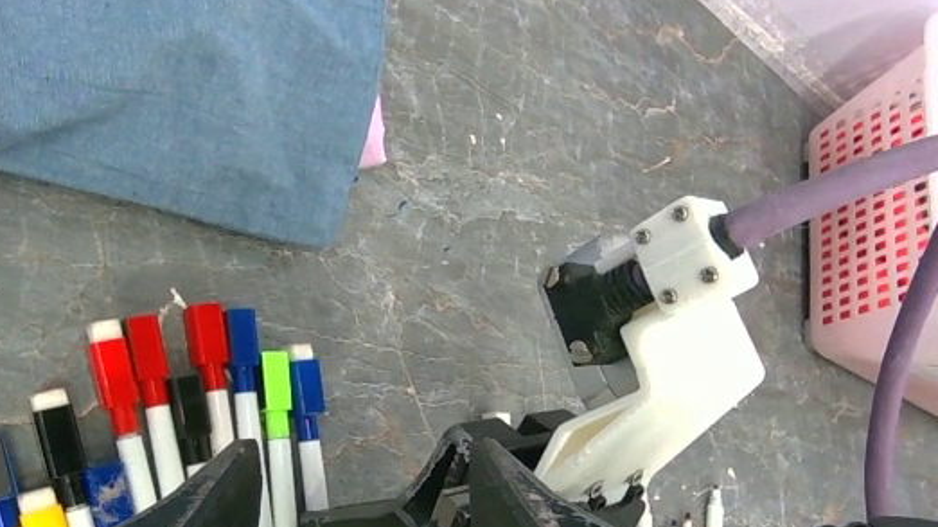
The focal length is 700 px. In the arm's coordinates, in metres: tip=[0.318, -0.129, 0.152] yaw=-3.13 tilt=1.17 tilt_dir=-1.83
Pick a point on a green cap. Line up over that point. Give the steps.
Green cap: at (277, 362)
Spot straight below the gripper: (171, 486)
Offset right in the image ≈ 0.036 m
Offset up in the image ≈ 0.049 m
Image right, in the arm's axes = (cos(yaw), sin(yaw)) = (cos(-3.13), sin(-3.13)) = (-1.000, -0.012)
Image up, in the arm's axes = (-sin(yaw), cos(yaw)) = (0.012, -1.000)
Move = offset right × image right + offset up × image up = 0.036 × (-1.000, -0.012) + 0.049 × (0.012, -1.000) = (-0.035, -0.049) m
Target = tip + move = (0.318, -0.129) + (-0.035, -0.049) = (0.283, -0.178) m
Length of the move = √((-0.035)² + (-0.049)²) = 0.060 m
Lined up already (within 0.02 m)? 0.060 ≥ 0.02, so no
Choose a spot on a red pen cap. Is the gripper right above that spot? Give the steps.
Red pen cap: at (117, 393)
Spot straight below the gripper: (171, 486)
Offset right in the image ≈ -0.025 m
Offset up in the image ≈ 0.031 m
Image right, in the arm's axes = (cos(yaw), sin(yaw)) = (cos(-3.13), sin(-3.13)) = (-1.000, -0.012)
Image up, in the arm's axes = (-sin(yaw), cos(yaw)) = (0.012, -1.000)
Move = offset right × image right + offset up × image up = -0.025 × (-1.000, -0.012) + 0.031 × (0.012, -1.000) = (0.025, -0.031) m
Target = tip + move = (0.318, -0.129) + (0.025, -0.031) = (0.343, -0.160) m
Length of the move = √(0.025² + (-0.031)²) = 0.040 m
Lined up (within 0.02 m)? 0.040 ≥ 0.02, so no
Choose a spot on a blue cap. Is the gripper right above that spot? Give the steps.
Blue cap: at (241, 317)
Spot straight below the gripper: (171, 486)
Offset right in the image ≈ 0.020 m
Offset up in the image ≈ 0.066 m
Image right, in the arm's axes = (cos(yaw), sin(yaw)) = (cos(-3.13), sin(-3.13)) = (-1.000, -0.012)
Image up, in the arm's axes = (-sin(yaw), cos(yaw)) = (0.012, -1.000)
Move = offset right × image right + offset up × image up = 0.020 × (-1.000, -0.012) + 0.066 × (0.012, -1.000) = (-0.019, -0.066) m
Target = tip + move = (0.318, -0.129) + (-0.019, -0.066) = (0.299, -0.195) m
Length of the move = √((-0.019)² + (-0.066)²) = 0.069 m
Lined up (within 0.02 m)? 0.069 ≥ 0.02, so no
